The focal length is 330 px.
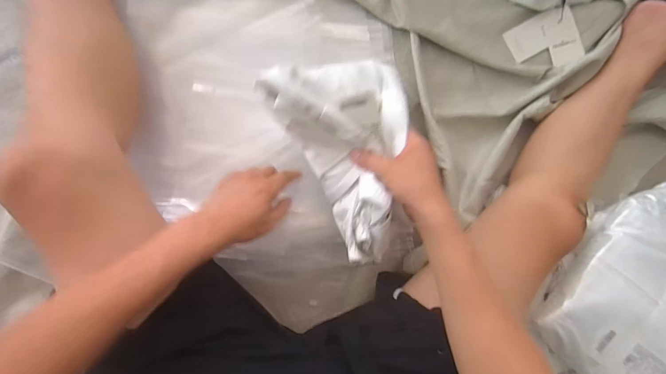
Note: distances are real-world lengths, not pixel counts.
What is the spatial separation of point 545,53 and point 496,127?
19.2 centimetres

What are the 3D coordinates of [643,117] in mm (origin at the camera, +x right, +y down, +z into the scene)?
(601, -135, 648)

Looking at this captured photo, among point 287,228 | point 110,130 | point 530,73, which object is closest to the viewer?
point 110,130

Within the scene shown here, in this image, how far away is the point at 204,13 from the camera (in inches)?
21.67

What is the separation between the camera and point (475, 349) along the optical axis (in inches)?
15.01

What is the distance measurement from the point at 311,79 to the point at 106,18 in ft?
0.998

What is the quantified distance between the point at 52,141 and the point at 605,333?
77.0 centimetres

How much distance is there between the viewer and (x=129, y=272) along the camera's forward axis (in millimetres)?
327

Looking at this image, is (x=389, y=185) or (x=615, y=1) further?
(x=615, y=1)

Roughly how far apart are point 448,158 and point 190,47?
0.458 meters

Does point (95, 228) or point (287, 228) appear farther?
point (287, 228)

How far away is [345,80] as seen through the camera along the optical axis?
1.606 feet

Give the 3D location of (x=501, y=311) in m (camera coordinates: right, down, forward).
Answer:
(0.192, 0.142, 0.380)

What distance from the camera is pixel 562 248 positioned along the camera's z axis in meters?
0.473

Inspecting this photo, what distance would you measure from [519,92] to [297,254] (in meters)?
0.493

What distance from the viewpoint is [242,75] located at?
1.804 feet

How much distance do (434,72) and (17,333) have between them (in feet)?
2.090

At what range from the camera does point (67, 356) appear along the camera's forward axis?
0.281 m

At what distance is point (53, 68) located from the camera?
0.408 meters

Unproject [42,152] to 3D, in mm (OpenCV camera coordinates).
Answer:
(-307, -36, 352)

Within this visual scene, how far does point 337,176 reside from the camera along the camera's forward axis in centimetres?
50.7

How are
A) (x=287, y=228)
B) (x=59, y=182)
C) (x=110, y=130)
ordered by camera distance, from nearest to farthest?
(x=59, y=182) < (x=110, y=130) < (x=287, y=228)

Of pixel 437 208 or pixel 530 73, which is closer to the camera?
pixel 437 208
